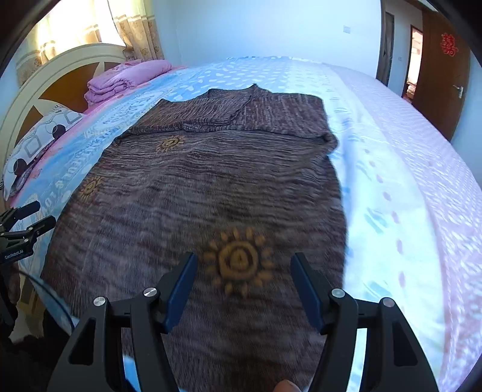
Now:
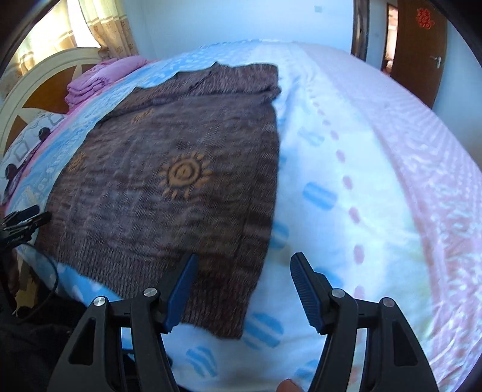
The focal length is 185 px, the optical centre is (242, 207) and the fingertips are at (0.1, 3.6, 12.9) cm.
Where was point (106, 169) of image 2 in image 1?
[129, 222]
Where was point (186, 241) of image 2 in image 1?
[246, 347]
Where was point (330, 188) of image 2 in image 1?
[388, 288]
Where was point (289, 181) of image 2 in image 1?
[354, 280]
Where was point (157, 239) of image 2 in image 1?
[207, 337]
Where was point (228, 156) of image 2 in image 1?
[293, 245]
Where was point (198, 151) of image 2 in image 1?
[255, 230]
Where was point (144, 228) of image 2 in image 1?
[190, 321]
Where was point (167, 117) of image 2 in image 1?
[206, 158]
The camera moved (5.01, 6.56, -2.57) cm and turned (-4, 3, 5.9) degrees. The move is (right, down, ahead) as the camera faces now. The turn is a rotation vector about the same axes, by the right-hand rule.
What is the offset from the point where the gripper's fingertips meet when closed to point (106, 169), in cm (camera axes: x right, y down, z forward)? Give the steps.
Match in image 1: (129, 222)
Lens distortion: too large to triangulate
Depth by eye ≈ 19.1 cm
Right of the camera ≈ -17.9 cm
Down from the camera ≈ -4.9 cm
Offset = (right, down, depth) - fingertips = (-17.9, -4.9, 19.1) - (0.1, 3.6, 12.9) = (-18.0, -8.5, 6.2) cm
Between the fingers? no
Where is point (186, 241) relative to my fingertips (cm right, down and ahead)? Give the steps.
Match in image 1: (246, 347)
Lens distortion: too large to triangulate
Depth by eye ≈ 13.6 cm
Right of the camera ≈ -4.3 cm
Down from the camera ≈ 2.6 cm
Offset = (right, down, depth) - fingertips = (-4.3, 2.6, 13.6) - (0.1, 3.6, 12.9) = (-4.4, -1.0, 0.7) cm
Between the fingers? maybe
